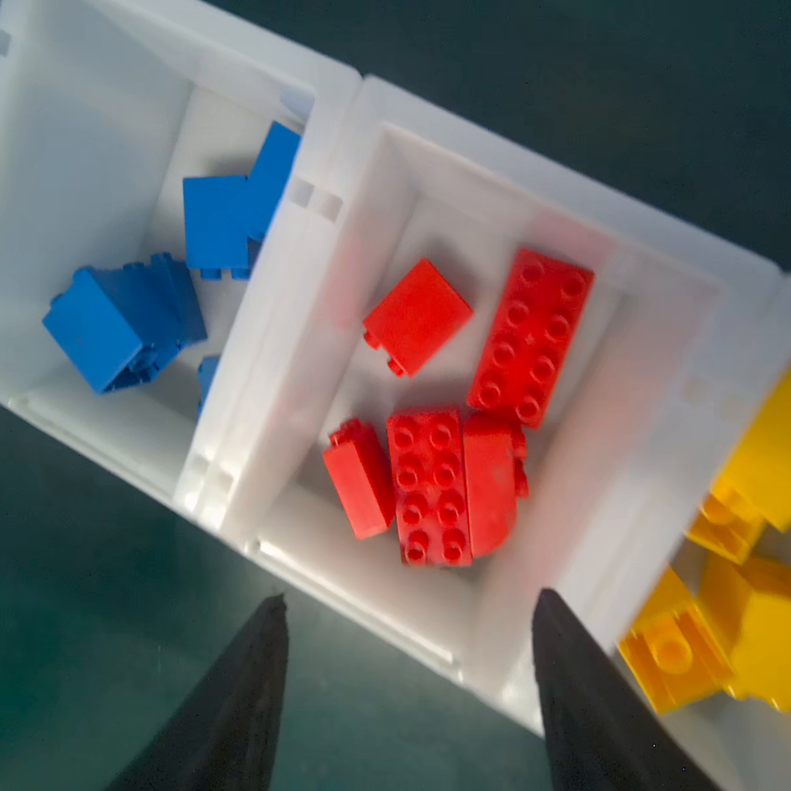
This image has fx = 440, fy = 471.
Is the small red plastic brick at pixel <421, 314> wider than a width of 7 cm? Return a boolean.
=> false
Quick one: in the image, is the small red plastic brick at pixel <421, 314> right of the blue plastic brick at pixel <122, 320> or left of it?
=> right
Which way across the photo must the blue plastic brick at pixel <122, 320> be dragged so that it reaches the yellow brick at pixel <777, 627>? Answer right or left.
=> right
